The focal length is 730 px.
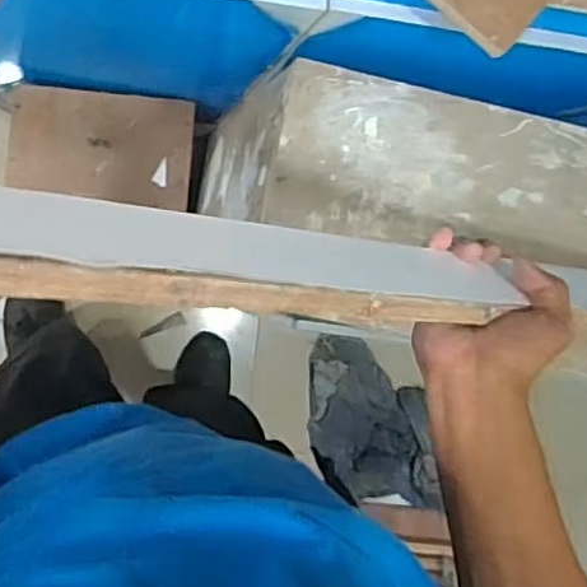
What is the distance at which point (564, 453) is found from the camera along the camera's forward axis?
1783 millimetres

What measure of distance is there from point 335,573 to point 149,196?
947mm

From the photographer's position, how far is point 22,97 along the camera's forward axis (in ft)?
3.68

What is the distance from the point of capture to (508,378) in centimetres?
51.2

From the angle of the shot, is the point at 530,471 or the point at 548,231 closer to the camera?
the point at 530,471

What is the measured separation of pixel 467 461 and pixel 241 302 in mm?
203

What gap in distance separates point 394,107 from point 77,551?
65.9 cm

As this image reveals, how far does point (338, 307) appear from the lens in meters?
0.43

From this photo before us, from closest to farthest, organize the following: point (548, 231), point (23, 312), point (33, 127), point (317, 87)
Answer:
point (317, 87)
point (548, 231)
point (33, 127)
point (23, 312)

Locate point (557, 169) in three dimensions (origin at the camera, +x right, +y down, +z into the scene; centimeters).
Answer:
(30.6, -15.0, 90.9)

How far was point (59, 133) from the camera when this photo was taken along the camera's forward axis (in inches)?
45.14

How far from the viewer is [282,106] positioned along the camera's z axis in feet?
2.74

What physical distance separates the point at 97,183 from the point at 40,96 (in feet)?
0.57

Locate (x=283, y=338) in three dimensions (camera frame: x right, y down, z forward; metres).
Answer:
(-0.026, 0.084, 1.513)

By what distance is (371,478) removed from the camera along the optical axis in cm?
153.4

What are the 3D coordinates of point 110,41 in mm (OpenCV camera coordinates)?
(-326, -451, 1232)

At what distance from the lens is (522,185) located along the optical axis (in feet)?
2.96

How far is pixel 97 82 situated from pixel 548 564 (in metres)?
1.07

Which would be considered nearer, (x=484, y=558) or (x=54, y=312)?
(x=484, y=558)

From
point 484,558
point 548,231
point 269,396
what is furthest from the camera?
point 269,396

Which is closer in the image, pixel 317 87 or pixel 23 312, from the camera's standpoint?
pixel 317 87

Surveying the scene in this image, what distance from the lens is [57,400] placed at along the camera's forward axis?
0.65 metres

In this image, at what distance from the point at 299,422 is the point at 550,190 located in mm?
775
